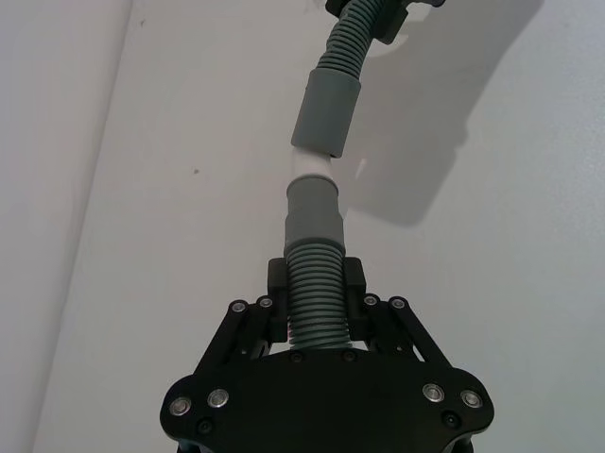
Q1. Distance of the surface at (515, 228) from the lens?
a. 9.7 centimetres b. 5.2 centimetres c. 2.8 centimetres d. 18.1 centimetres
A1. d

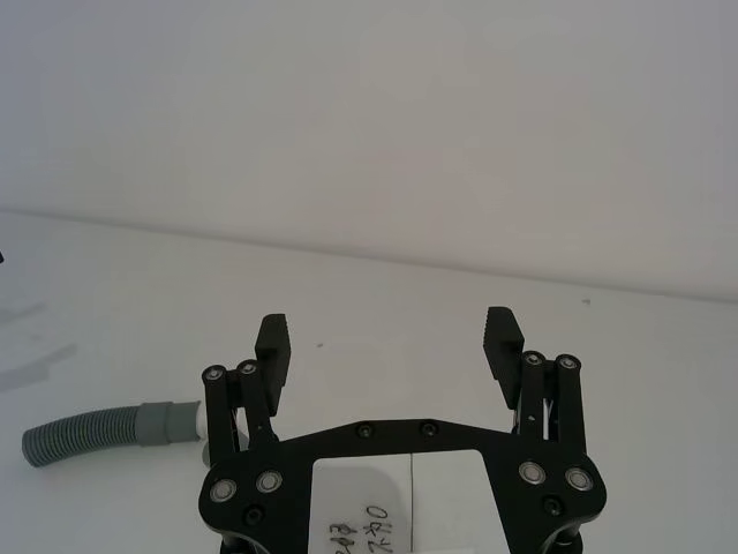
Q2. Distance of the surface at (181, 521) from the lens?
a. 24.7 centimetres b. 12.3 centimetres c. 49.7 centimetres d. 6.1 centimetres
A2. a

